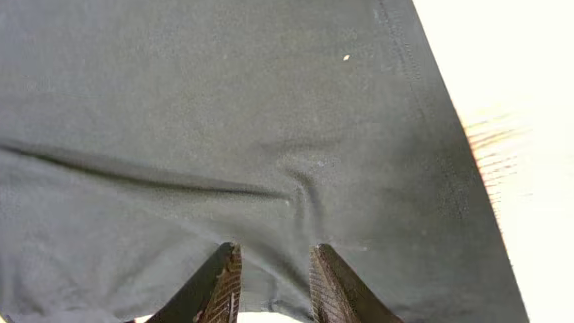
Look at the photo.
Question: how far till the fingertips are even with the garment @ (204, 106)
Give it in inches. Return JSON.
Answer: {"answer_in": 7.3}

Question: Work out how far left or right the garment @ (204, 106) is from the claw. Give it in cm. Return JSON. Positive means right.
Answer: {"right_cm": -5.9}

